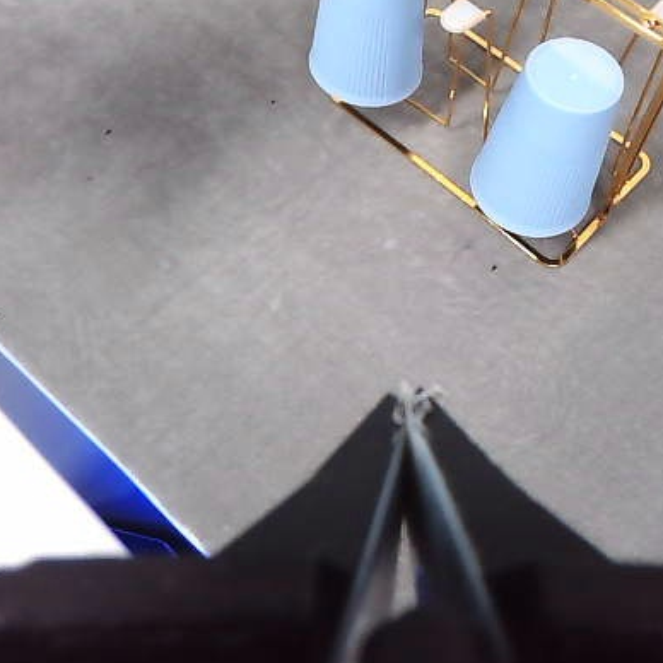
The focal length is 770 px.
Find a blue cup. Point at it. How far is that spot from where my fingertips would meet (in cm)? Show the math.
Where the fingertips would meet: at (414, 410), depth ~ 13.4 cm
Blue cup: at (369, 29), depth ~ 47.7 cm
Ahead = object depth - fingertip depth = 47.7 - 13.4 = 34.3 cm
Right of the fingertips ~ -2.8 cm
Down from the fingertips ~ -17.0 cm
Distance = sqrt(ahead**2 + right**2 + down**2) = sqrt(34.3**2 + (-2.8)**2 + (-17.0)**2) = 38.4 cm
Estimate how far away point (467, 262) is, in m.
0.534
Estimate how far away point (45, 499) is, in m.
0.447
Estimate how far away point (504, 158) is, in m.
0.462
